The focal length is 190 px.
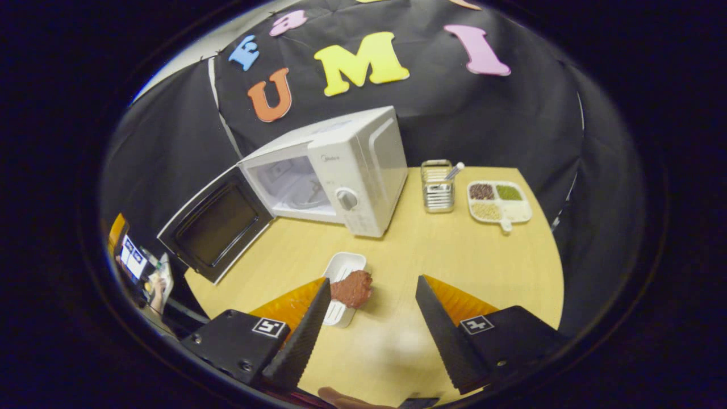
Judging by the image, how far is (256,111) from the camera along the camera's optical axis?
2.209ft

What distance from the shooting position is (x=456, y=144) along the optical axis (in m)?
0.575

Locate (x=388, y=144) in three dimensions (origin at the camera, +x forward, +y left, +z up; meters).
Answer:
(0.382, -0.051, 0.165)

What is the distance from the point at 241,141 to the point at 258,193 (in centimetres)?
59.5

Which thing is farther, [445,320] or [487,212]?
[487,212]

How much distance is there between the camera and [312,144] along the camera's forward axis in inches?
10.74

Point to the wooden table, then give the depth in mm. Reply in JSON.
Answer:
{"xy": [454, 256], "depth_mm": 305}

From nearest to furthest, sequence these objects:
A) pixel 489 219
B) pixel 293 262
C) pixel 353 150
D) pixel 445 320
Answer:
1. pixel 445 320
2. pixel 353 150
3. pixel 489 219
4. pixel 293 262

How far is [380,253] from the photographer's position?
14.36 inches

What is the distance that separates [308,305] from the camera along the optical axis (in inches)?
3.67

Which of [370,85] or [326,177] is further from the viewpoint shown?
[370,85]

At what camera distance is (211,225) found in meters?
0.394

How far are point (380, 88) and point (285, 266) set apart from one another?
72.1 cm

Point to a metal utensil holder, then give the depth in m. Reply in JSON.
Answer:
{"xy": [438, 188], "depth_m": 0.435}

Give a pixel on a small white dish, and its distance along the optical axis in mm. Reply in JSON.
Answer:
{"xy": [345, 263], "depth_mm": 329}

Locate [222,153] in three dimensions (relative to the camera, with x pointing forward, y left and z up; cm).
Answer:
(78.7, 86.2, 37.9)

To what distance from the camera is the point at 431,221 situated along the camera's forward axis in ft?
1.295

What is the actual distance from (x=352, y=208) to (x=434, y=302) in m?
0.262

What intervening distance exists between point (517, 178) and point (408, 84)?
1.679 ft

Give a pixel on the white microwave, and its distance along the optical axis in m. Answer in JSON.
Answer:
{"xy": [351, 165], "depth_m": 0.270}

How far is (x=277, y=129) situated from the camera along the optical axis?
751 millimetres
